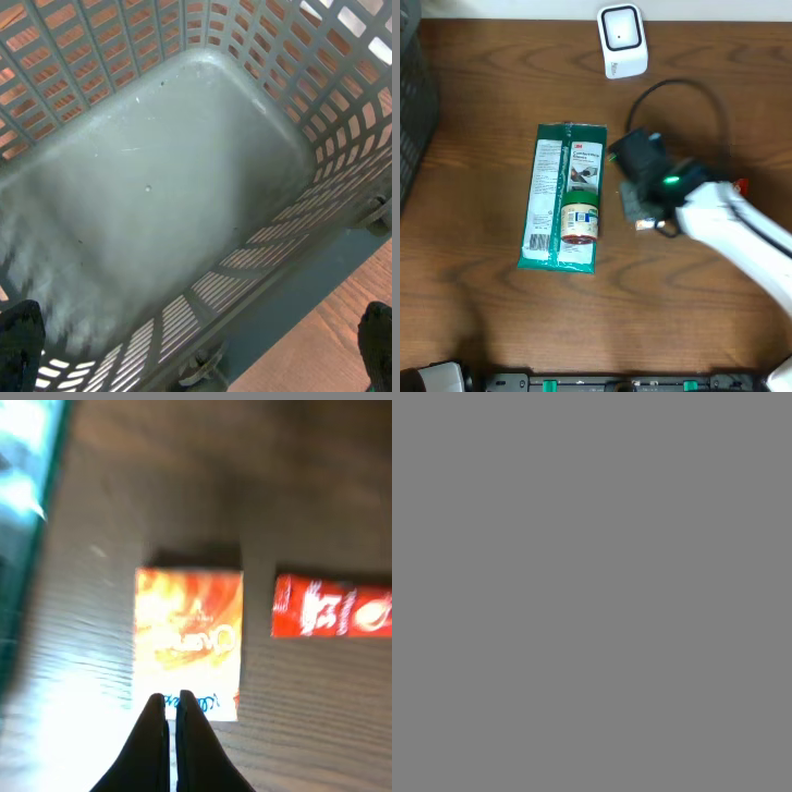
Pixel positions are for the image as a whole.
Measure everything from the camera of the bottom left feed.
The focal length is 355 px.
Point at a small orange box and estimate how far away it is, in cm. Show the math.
Position in the image: (189, 635)
Endpoints: (136, 642), (240, 646)
Apparent size = √((240 - 136)² + (646 - 642)²) = 104 px
Physical size ≈ 5.1 cm
Distance = focal length × physical size / apparent size = 355 × 5.1 / 104 = 17.4 cm
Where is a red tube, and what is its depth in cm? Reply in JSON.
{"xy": [389, 612], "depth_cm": 18.1}
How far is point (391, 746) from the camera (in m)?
0.20
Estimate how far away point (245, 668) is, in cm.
19.8
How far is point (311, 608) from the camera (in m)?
0.18
